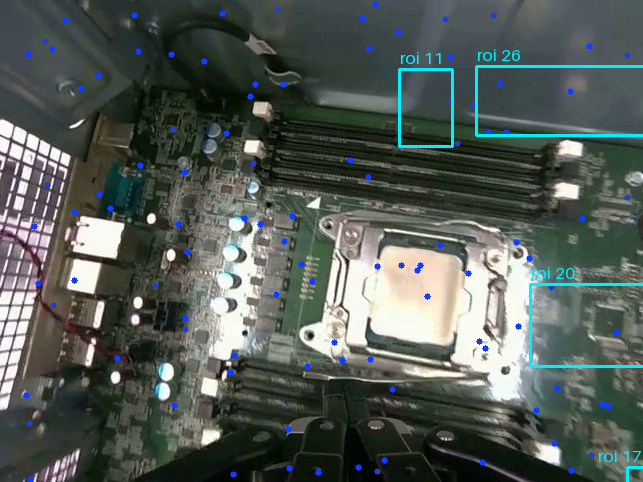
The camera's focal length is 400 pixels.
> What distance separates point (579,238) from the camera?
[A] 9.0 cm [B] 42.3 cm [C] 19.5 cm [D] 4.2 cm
C
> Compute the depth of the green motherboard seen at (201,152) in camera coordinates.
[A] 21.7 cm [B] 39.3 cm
A
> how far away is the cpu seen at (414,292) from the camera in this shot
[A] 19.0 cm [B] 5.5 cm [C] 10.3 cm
A
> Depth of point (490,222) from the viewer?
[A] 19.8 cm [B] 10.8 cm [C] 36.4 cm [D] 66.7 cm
A
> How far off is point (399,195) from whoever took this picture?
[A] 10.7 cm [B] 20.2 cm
B
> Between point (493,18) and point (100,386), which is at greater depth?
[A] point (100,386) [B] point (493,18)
A
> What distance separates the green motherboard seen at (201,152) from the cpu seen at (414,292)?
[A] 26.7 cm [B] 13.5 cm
B
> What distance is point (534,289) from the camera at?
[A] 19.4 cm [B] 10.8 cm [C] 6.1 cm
A
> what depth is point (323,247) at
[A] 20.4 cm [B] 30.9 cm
A
